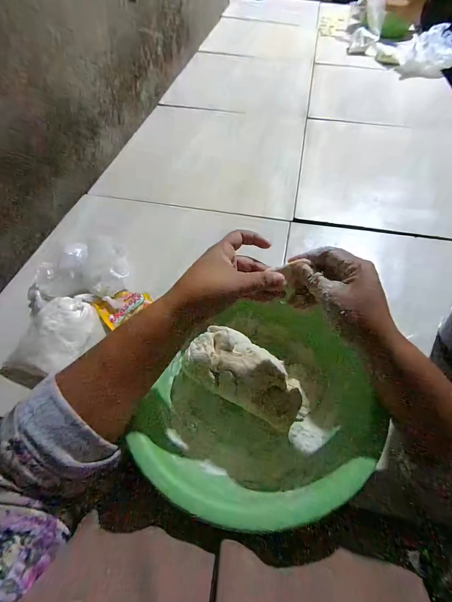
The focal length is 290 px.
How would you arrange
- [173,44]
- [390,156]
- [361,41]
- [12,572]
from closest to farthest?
[12,572] → [390,156] → [361,41] → [173,44]

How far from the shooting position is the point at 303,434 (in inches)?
14.87

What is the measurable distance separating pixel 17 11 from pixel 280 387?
120.0cm

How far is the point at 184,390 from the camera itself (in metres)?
0.419

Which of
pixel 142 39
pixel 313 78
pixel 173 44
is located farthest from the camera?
pixel 173 44

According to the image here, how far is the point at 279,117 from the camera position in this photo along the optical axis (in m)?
0.927

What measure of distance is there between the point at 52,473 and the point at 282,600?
24.4 centimetres

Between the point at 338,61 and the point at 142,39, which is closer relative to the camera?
the point at 338,61

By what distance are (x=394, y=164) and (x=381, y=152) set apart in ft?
0.157

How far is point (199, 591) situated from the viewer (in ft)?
0.882

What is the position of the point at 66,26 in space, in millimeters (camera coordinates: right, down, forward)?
(-585, -1008, 1058)

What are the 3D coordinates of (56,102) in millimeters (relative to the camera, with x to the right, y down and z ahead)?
(-569, -666, 965)

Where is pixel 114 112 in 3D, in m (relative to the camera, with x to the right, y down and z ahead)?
(-0.497, -0.841, 1.285)

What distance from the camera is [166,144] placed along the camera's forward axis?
90.2cm

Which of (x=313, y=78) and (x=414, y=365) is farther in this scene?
(x=313, y=78)

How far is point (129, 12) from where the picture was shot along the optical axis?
132.9 cm

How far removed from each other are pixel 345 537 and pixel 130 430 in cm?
24.2

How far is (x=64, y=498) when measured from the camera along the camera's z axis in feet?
0.857

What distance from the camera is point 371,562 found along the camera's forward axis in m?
0.273

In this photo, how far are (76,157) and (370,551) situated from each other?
4.470ft

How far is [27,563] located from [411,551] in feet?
1.076

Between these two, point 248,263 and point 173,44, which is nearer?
point 248,263

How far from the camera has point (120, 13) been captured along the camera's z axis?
4.202 ft
